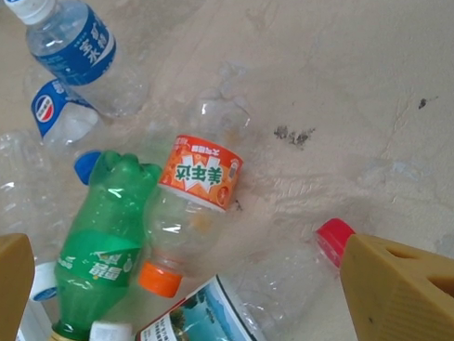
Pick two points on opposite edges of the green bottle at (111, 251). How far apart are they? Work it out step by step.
Actual size ≈ 5.9 cm
Edge pixels: (68, 234), (137, 261)
Size in pixels = sqrt((137 - 68)^2 + (261 - 234)^2) = 74 px
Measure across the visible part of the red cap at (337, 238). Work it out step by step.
Actual size ≈ 2.5 cm
Edge pixels: (324, 252), (350, 226)
Size in pixels = sqrt((350 - 324)^2 + (252 - 226)^2) = 37 px
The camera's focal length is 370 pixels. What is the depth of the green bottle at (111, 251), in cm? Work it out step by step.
Distance from the camera = focal length * actual size / size in pixels = 370 * 5.9 / 74 = 29.5 cm
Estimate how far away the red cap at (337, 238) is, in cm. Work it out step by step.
Distance from the camera = focal length * actual size / size in pixels = 370 * 2.5 / 37 = 25.0 cm
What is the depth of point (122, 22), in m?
0.46
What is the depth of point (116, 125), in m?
0.39
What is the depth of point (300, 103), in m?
0.32
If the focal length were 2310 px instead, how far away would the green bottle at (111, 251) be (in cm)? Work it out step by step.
Distance from the camera = focal length * actual size / size in pixels = 2310 * 5.9 / 74 = 184.2 cm
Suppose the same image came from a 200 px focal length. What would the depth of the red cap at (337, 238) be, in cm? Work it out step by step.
Distance from the camera = focal length * actual size / size in pixels = 200 * 2.5 / 37 = 13.5 cm
